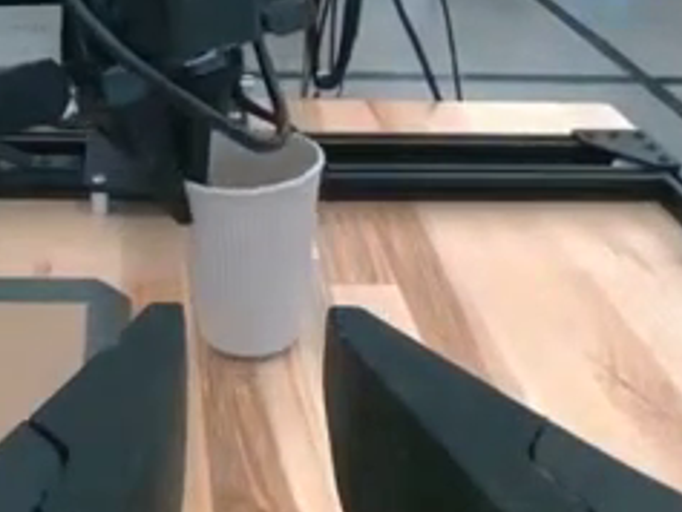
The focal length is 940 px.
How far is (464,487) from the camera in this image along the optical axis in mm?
72

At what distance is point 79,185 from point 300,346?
0.719 ft

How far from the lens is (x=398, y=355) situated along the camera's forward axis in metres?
0.09

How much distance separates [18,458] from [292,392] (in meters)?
0.45

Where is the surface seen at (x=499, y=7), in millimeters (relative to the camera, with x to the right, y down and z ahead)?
(658, -1072, 4104)

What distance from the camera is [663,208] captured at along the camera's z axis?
745mm

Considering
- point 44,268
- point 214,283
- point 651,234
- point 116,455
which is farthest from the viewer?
point 651,234

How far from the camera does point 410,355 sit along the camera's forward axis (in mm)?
94

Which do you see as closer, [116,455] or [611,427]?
[116,455]

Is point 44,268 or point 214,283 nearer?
point 214,283

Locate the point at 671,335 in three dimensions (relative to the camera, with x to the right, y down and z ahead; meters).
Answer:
(0.193, 0.046, 0.608)

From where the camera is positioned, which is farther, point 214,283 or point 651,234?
point 651,234

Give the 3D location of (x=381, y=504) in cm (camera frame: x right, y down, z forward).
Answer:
(0.3, 2.3, 8.9)

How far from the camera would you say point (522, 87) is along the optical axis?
337.6 cm

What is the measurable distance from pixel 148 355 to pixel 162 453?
0.048 ft

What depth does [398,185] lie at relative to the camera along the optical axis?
0.71m

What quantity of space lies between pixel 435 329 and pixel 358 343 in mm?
486

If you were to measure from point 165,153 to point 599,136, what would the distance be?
449 mm

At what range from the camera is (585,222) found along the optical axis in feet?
2.34

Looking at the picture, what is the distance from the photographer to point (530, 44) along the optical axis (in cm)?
375.4

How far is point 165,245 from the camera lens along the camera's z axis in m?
0.61

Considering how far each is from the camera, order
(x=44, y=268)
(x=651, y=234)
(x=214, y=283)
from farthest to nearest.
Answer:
(x=651, y=234)
(x=44, y=268)
(x=214, y=283)

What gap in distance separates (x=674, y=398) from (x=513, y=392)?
0.09m
